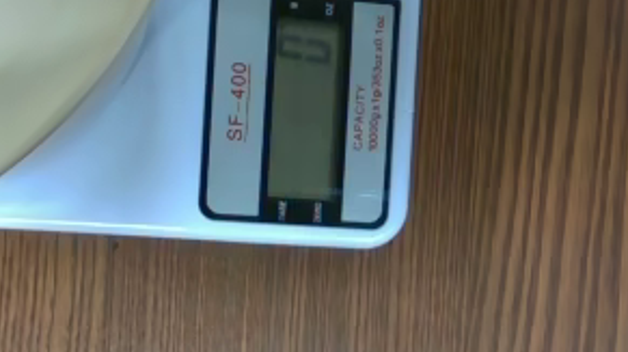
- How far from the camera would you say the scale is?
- 20.0 cm.
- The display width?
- 2.0 cm.
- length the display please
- 5.1 cm.
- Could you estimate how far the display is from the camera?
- 20.3 cm.
